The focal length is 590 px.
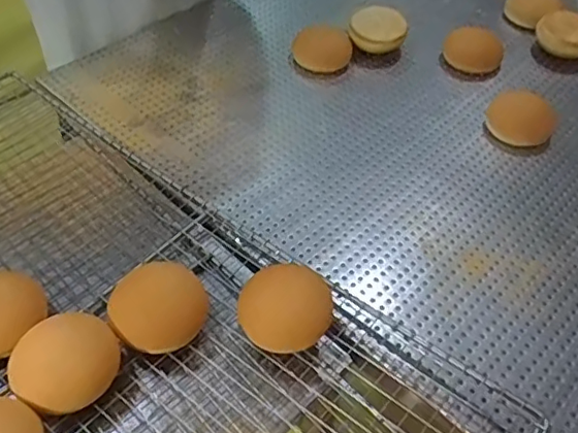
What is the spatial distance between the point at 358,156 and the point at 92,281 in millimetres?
410

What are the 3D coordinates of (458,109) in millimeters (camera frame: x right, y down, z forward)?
(273, -172, 950)

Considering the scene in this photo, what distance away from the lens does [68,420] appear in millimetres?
543

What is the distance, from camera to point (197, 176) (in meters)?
0.796

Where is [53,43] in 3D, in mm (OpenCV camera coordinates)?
(-413, -303, 1034)

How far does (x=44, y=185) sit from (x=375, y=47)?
22.88 inches

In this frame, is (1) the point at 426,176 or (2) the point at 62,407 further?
(1) the point at 426,176

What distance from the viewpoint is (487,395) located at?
593mm

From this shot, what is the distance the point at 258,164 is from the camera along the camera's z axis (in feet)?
2.721

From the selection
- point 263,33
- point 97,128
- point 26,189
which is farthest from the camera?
point 263,33

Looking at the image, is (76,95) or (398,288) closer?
(398,288)

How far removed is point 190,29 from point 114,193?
16.37 inches

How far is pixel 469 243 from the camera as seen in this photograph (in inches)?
29.53

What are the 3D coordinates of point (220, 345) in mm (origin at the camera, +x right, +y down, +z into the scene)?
(-71, 134, 609)

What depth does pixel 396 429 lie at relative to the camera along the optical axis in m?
0.549

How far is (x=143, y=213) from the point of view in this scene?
74.7cm

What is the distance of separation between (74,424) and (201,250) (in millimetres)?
240

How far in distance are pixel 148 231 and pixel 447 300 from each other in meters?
0.369

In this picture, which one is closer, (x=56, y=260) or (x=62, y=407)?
(x=62, y=407)

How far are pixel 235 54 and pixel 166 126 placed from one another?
0.748 feet

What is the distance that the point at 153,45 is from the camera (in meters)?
1.010

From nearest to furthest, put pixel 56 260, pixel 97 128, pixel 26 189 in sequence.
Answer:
1. pixel 56 260
2. pixel 26 189
3. pixel 97 128

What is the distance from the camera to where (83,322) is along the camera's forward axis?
574 millimetres
